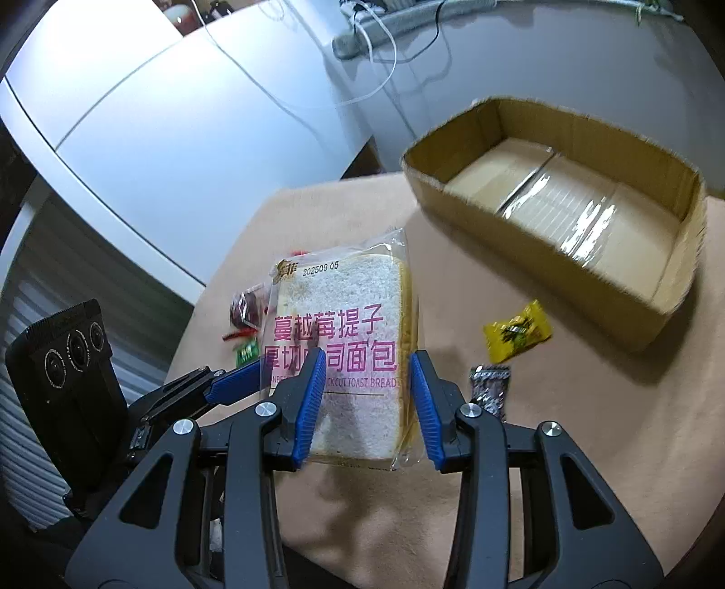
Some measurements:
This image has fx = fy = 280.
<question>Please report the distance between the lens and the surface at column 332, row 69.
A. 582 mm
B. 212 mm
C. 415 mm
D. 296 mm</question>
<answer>A</answer>
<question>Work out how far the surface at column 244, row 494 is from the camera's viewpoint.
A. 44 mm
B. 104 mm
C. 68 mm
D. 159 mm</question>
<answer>A</answer>
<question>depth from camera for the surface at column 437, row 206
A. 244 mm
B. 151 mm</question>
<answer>A</answer>
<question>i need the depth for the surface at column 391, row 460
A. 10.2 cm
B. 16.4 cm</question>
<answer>A</answer>
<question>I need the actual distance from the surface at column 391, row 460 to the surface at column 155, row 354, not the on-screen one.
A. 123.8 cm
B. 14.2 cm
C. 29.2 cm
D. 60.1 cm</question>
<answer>D</answer>
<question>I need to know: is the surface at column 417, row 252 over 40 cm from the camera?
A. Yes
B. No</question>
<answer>B</answer>
